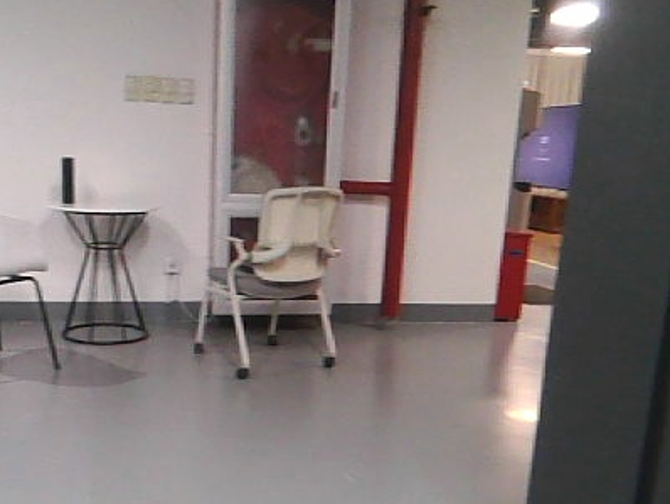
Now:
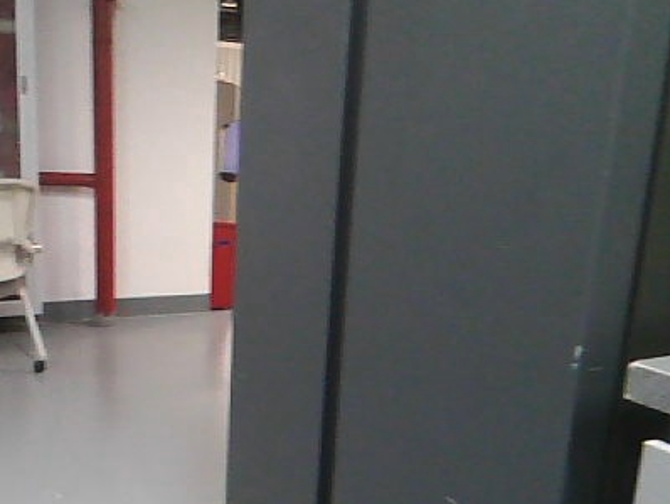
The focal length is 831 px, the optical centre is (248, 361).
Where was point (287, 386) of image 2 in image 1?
[608, 392]
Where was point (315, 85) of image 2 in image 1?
[669, 101]
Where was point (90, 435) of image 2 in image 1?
[377, 429]
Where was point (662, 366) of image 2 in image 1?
out of view
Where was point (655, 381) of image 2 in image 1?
out of view
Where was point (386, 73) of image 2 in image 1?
out of view
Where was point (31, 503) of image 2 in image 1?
[327, 482]
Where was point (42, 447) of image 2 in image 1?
[335, 435]
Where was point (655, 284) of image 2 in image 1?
out of view
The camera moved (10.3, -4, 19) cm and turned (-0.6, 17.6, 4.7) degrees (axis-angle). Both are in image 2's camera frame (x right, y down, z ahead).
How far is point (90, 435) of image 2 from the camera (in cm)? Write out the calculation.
Same point in image 1: (377, 429)
Lens distortion: small
Without the rotation = (377, 429) rotated by (0.6, -17.6, -4.7) degrees = (125, 420)
Parallax in x = 125 - 90 = 35 px
Pixels from centre = 125 - 248 = -123 px
Depth = (focal length * move right - pixels from centre * move ahead) / parallax = (831 * 10.3 - (-123) * 19) / 35 = (8559.3 - (-2337)) / 35 = 10896.3 / 35 = 311.3 cm
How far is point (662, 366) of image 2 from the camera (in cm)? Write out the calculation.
Same point in image 1: out of view, so can't triangulate
Depth ≈ 85.7 cm
